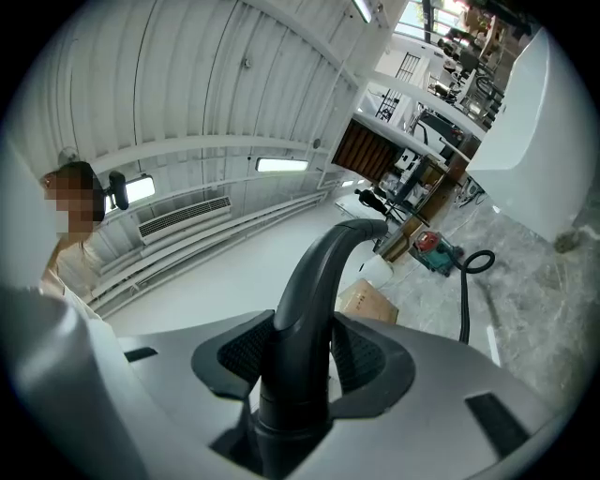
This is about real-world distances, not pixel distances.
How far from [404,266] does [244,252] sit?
9.259ft

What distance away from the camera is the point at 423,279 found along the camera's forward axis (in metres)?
1.409

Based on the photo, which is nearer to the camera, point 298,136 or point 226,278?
point 226,278

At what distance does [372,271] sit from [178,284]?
10.583ft

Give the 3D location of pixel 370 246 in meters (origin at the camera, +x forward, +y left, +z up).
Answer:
(3.860, -1.967, -0.113)

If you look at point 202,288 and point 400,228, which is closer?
point 202,288

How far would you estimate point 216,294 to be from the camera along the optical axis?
5.815 feet

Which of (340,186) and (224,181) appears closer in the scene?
(224,181)

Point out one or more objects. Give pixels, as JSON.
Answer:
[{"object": "black curved tube", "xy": [314, 281]}]

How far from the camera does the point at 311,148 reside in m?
2.346

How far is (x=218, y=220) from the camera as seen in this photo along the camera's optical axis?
1923 millimetres

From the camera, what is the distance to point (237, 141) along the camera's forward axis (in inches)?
56.71

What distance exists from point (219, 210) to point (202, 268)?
95.4cm

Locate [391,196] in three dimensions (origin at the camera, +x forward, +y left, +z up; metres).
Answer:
(3.296, -2.343, 1.206)

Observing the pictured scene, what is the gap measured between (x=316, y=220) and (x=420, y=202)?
8.164 ft

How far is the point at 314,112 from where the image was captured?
2081 mm

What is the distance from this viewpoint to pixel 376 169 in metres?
4.082

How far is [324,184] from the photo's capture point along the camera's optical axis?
154.78 inches
